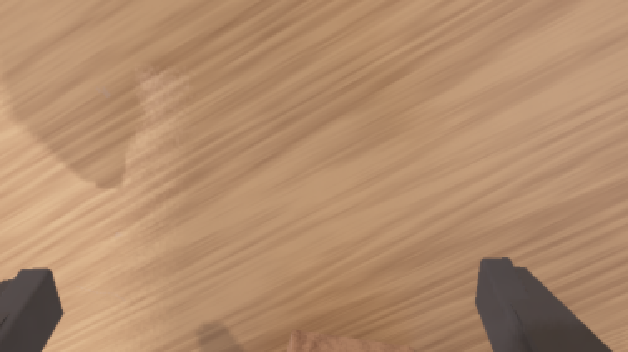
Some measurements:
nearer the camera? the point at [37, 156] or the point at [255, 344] point at [37, 156]
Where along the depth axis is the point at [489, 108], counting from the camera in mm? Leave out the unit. 132
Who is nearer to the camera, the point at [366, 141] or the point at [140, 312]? point at [366, 141]
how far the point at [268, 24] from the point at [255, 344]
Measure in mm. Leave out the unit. 93
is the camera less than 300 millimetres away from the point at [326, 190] Yes.
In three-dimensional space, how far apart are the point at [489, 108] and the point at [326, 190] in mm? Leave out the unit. 43
